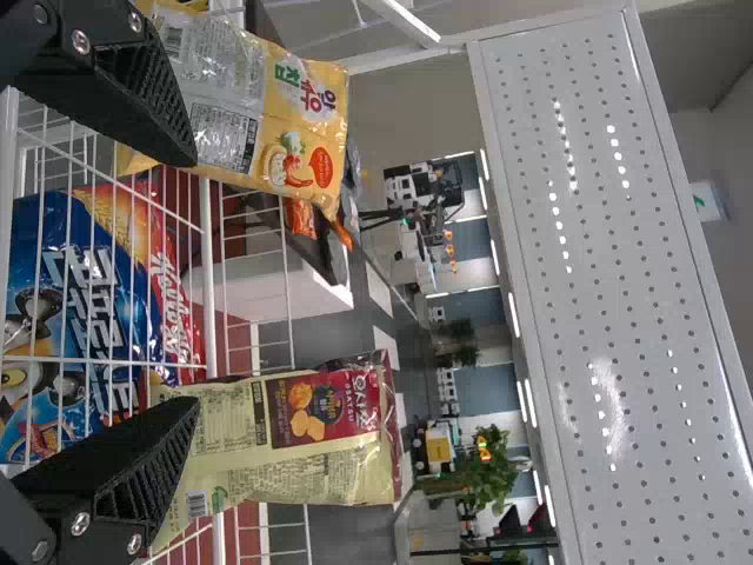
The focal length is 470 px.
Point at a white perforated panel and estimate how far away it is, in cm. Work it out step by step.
Location: (612, 283)
Edge pixels: (519, 314), (714, 278)
Size in the image = sqrt((714 - 519)^2 + (314 - 278)^2) = 198 px
True size ≈ 18.5 cm
Depth = focal length * true size / size in the image = 470 * 18.5 / 198 = 43.9 cm
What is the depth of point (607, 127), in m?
0.476
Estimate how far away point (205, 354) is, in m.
0.532
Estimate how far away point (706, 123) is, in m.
2.280
